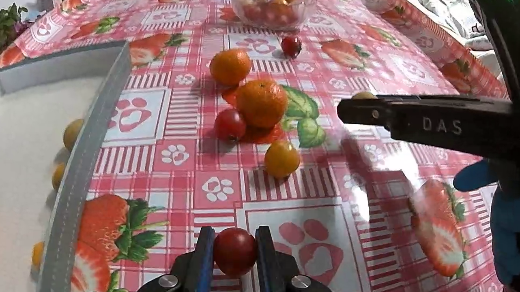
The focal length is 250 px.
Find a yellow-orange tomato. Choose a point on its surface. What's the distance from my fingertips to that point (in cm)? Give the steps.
Where the fingertips would meet: at (235, 234), depth ≈ 13.1 cm
Yellow-orange tomato: at (282, 158), depth ≈ 15.6 cm
Forward = object depth - fingertip depth = 15.6 - 13.1 = 2.5 cm
Right of the fingertips ≈ 3.0 cm
Down from the fingertips ≈ -4.2 cm
Distance = √(forward² + right² + down²) = √(2.5² + 3.0² + (-4.2)²) = 5.7 cm
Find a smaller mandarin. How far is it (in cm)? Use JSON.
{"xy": [230, 66], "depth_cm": 20.4}
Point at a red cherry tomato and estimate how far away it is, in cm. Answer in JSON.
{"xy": [235, 251], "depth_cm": 10.8}
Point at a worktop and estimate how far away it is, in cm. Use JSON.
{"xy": [314, 184], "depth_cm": 16.6}
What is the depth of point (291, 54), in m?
0.26
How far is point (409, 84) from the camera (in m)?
0.27
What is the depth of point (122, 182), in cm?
16.0
